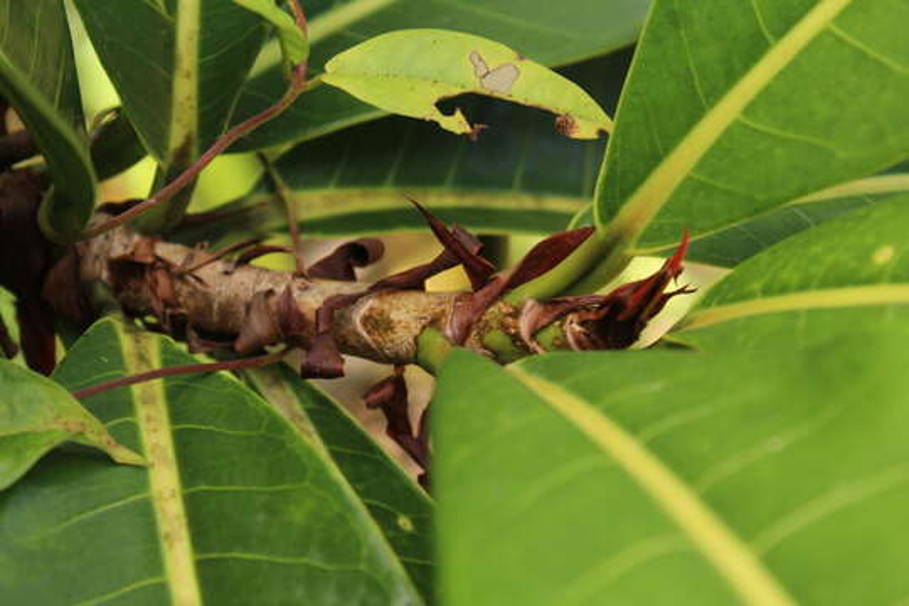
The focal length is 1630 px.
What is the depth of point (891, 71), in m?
0.31
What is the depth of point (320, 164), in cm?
44.8
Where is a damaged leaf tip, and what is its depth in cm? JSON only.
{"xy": [458, 73], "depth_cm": 32.3}
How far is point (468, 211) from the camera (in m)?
0.44
